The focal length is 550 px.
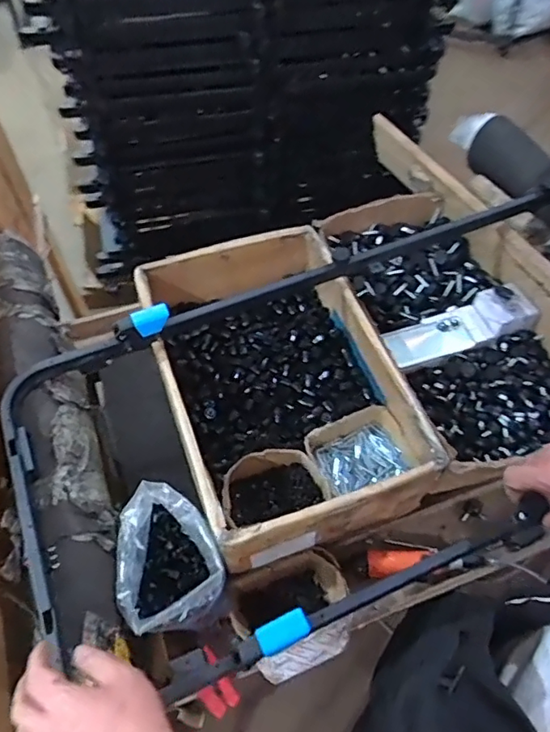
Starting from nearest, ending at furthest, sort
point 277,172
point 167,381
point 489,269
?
point 167,381
point 489,269
point 277,172

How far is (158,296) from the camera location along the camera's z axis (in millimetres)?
1031

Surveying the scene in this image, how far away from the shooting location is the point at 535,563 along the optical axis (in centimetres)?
86.8

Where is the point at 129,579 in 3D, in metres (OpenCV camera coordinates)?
(-0.190, 0.279, 0.714)

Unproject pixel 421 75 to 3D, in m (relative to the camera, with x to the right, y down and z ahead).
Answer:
(0.427, -0.846, 1.594)

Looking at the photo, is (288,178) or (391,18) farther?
(288,178)

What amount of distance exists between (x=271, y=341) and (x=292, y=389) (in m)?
0.11

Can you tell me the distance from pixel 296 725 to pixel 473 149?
1385 mm

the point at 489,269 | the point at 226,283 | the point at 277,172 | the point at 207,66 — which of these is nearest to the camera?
the point at 226,283

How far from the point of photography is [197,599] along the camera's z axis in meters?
0.70

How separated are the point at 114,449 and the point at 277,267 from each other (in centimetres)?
47.3

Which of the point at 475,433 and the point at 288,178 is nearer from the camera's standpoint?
the point at 475,433

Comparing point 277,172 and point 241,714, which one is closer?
point 241,714

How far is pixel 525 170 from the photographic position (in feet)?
3.90

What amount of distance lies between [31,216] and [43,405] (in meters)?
0.66

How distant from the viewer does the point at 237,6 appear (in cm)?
140.6

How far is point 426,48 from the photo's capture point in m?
1.61

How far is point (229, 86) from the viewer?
153.8cm

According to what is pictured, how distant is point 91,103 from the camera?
62.03 inches

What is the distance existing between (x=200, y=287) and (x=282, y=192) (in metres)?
0.98

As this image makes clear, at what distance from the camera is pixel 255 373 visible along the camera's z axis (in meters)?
1.03

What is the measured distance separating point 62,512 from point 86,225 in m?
1.62

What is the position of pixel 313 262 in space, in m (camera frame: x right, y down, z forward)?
(0.073, -0.197, 1.040)
